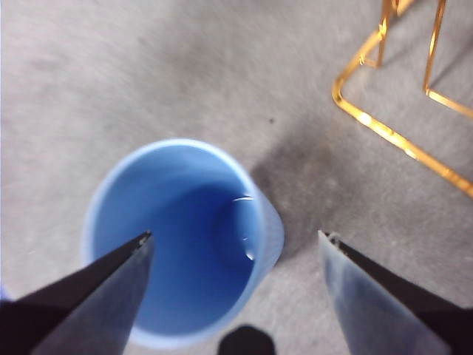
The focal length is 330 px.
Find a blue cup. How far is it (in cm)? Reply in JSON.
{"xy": [182, 190], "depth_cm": 19.2}
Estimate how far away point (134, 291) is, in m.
0.109
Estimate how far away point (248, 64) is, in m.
0.259
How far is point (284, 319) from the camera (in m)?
0.219
